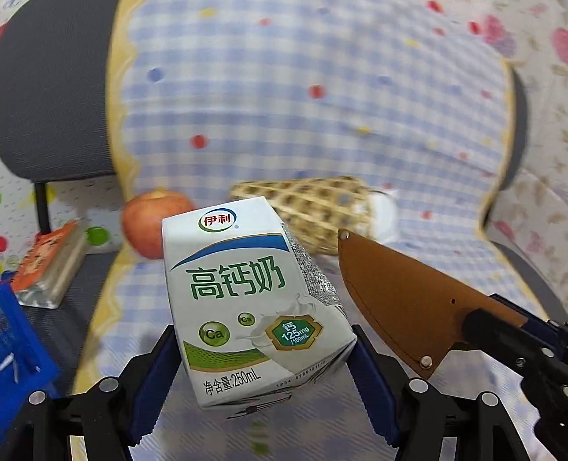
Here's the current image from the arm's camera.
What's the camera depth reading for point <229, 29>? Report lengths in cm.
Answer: 20.7cm
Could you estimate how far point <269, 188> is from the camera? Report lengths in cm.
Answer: 25.9cm
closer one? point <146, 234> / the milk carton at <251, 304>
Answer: the milk carton at <251, 304>
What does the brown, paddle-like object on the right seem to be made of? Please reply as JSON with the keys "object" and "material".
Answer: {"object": "brown paddle-like object", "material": "wood"}
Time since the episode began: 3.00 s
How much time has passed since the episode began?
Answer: 3.00 s
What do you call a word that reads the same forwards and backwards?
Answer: A palindrome
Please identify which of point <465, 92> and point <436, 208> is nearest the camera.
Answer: point <465, 92>
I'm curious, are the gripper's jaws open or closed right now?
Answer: Open, around the carton
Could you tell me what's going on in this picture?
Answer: A black gripper is around a white and green carton with Chinese writing, above a checked cloth with a brown wooden-looking object and other items around it.
